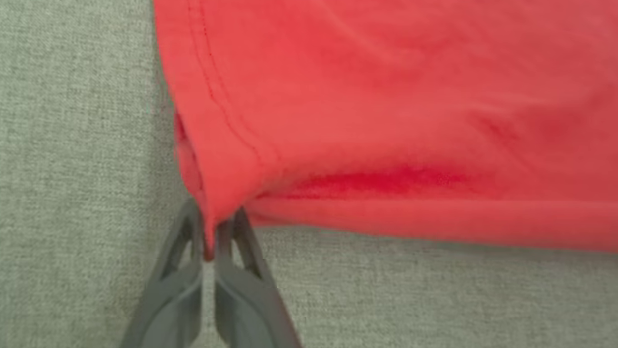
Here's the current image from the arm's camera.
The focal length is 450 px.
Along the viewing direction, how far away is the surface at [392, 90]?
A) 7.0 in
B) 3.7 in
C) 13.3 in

A) 7.0 in

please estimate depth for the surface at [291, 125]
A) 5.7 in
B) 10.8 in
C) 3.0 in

A) 5.7 in

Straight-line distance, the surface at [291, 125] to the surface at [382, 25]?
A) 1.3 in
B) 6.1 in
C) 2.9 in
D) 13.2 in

C) 2.9 in

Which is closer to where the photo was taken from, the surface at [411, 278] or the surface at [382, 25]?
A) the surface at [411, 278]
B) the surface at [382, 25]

A) the surface at [411, 278]

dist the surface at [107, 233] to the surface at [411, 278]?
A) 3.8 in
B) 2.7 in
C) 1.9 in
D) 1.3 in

A) 3.8 in

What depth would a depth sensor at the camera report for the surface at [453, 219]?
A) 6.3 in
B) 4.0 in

A) 6.3 in

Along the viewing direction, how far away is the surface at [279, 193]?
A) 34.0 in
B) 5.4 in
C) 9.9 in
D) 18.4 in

B) 5.4 in

